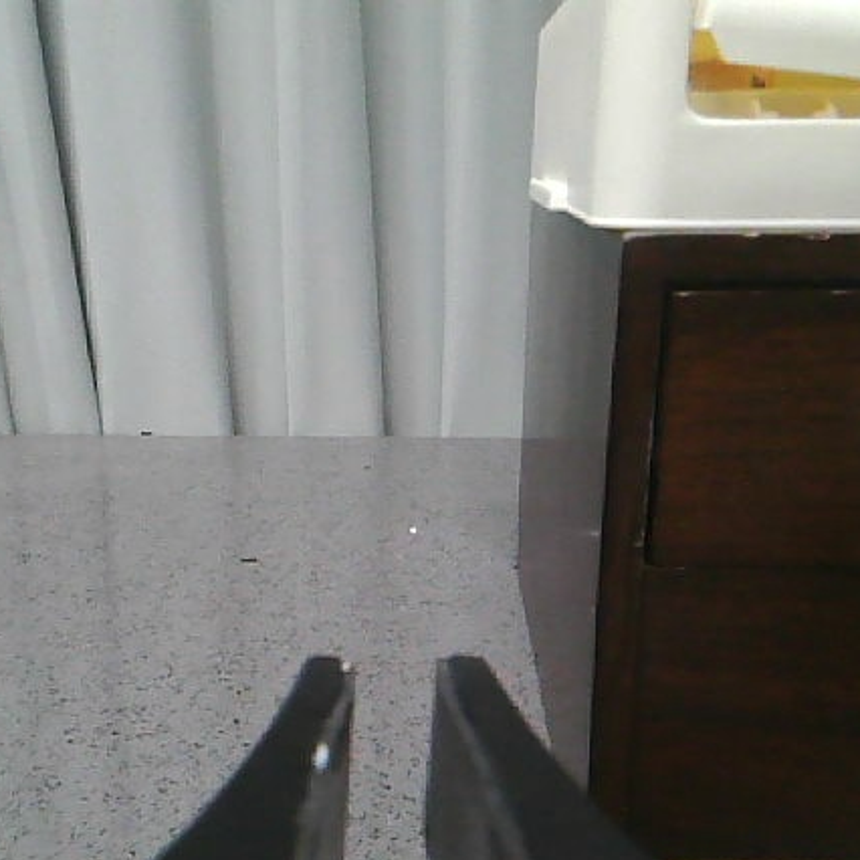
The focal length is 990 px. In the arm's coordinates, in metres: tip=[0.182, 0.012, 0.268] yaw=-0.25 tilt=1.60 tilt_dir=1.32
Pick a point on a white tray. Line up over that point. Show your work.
White tray: pixel (715, 164)
Spot straight below the gripper: below the picture
Error right in the picture ≈ 0.085 m
Error up in the picture ≈ 0.162 m
Picture right, in the arm's axes = (cos(yaw), sin(yaw)) = (cos(-0.25), sin(-0.25)) = (0.969, -0.247)
Picture up, in the arm's axes = (-sin(yaw), cos(yaw)) = (0.247, 0.969)
Move = error right × picture right + error up × picture up = 0.085 × (0.969, -0.247) + 0.162 × (0.247, 0.969) = (0.122, 0.136) m
Target = tip + move = (0.182, 0.012) + (0.122, 0.136) = (0.304, 0.148) m
Length of the move = √(0.122² + 0.136²) = 0.183 m
Lined up before the move (within 0.02 m)? 0.183 ≥ 0.02, so no
